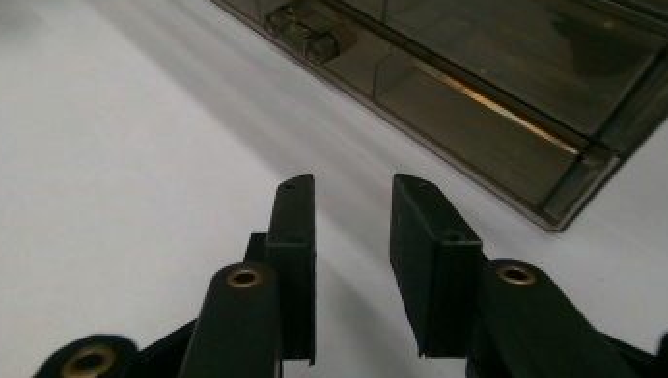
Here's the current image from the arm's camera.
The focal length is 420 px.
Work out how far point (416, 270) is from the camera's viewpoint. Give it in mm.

About 83 mm.

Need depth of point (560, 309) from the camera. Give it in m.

Depth: 0.063 m.

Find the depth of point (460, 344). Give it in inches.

About 3.1 in.

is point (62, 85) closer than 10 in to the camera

Yes

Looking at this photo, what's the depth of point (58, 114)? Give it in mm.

167 mm.

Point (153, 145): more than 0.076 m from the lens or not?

Yes

